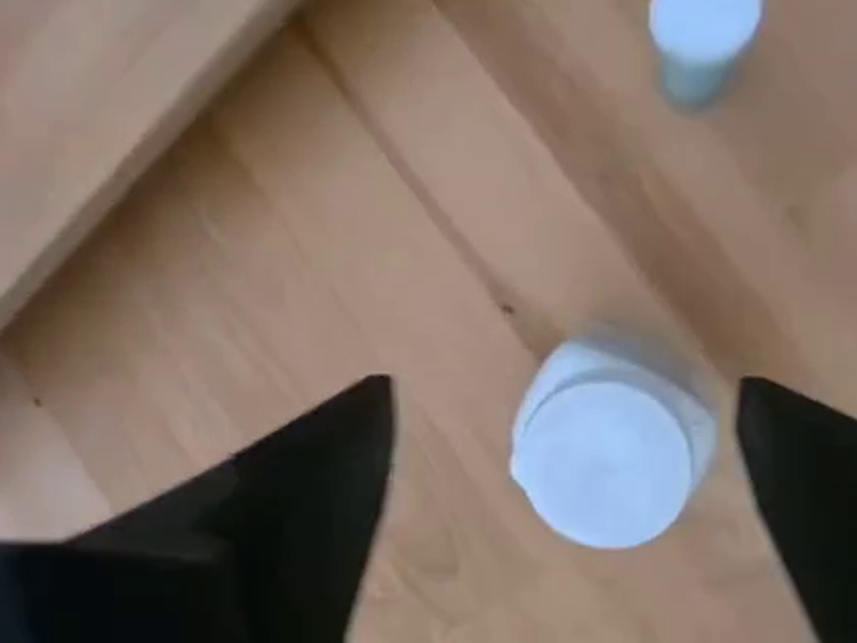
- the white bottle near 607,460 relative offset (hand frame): Right by 1 centimeter, down by 3 centimeters, forward by 3 centimeters
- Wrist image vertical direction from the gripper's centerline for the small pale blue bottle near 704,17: Up
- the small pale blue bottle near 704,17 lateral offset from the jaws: Right by 4 centimeters
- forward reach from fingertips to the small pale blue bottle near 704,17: 8 centimeters
